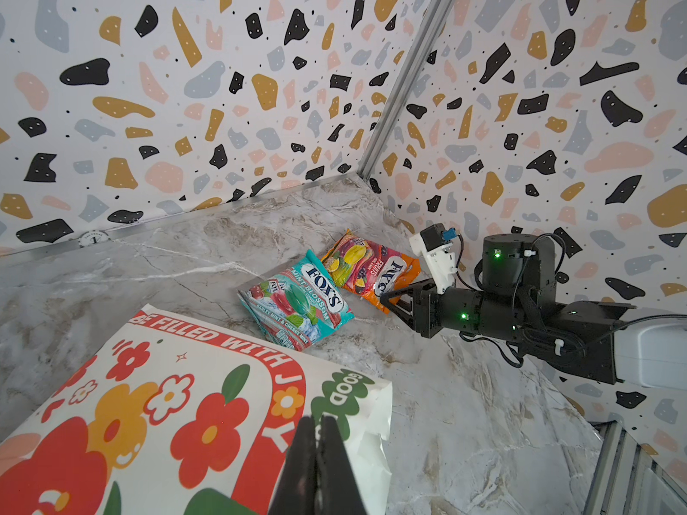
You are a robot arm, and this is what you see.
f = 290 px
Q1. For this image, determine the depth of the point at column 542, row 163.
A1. About 56.0 cm

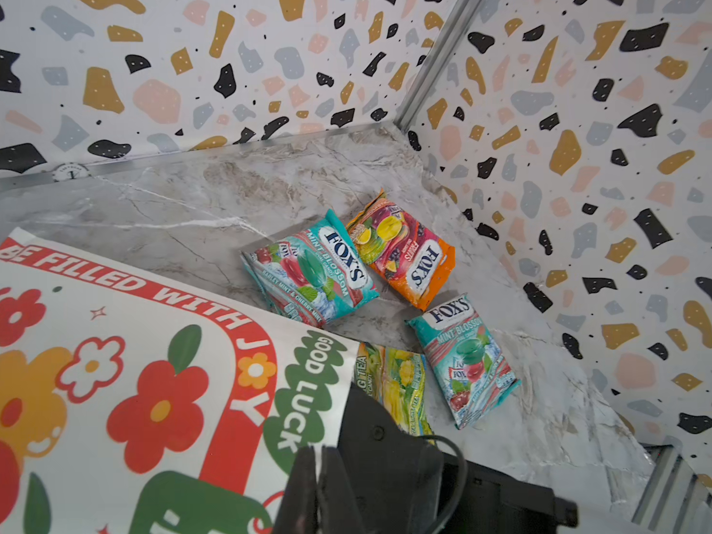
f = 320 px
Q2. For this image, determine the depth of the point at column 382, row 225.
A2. About 49.3 cm

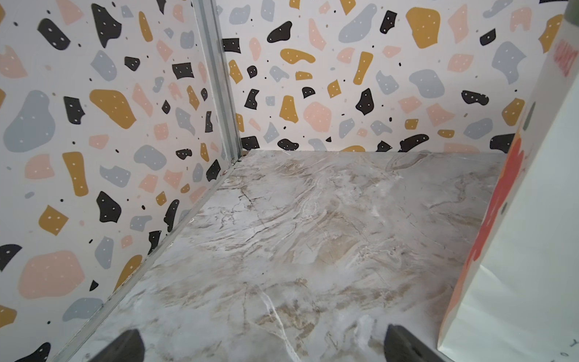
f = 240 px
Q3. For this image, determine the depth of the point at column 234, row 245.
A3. About 30.7 cm

